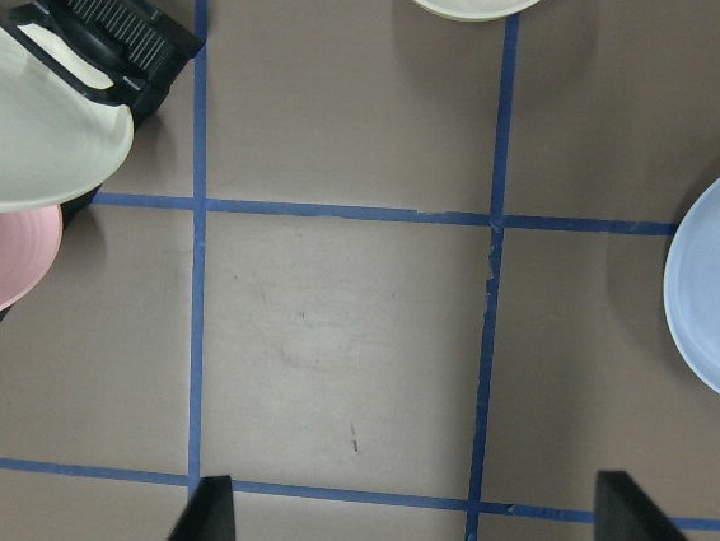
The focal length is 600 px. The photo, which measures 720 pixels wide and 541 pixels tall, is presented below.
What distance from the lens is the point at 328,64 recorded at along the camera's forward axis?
45.2 cm

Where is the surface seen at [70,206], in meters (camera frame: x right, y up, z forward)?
(-0.231, 0.051, 0.480)

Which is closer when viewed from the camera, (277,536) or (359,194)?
(359,194)

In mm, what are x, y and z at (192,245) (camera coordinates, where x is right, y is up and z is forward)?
(-136, 21, 488)

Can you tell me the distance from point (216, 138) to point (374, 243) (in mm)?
149

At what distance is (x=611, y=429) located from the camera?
0.48 meters

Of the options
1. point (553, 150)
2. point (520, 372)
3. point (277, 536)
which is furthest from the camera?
point (277, 536)

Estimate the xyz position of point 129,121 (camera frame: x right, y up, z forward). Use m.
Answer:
(-0.169, 0.109, 0.439)

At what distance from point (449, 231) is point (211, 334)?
214 mm

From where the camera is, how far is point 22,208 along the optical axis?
1.216 ft

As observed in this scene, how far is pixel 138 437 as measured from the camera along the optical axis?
0.52m

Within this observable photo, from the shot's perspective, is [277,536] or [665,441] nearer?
[665,441]

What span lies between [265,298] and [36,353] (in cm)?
20.9

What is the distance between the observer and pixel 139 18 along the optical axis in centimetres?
43.6

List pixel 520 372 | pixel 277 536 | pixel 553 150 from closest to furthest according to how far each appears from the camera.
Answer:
1. pixel 553 150
2. pixel 520 372
3. pixel 277 536

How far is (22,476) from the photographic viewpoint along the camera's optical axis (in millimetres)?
539

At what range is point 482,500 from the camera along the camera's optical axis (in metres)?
0.50

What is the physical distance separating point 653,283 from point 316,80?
30.4cm

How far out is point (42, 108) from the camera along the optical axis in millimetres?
430

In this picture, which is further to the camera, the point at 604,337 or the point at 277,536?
the point at 277,536

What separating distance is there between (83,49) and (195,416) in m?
0.30

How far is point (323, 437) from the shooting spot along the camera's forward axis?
506mm

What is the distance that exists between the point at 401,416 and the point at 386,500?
76mm
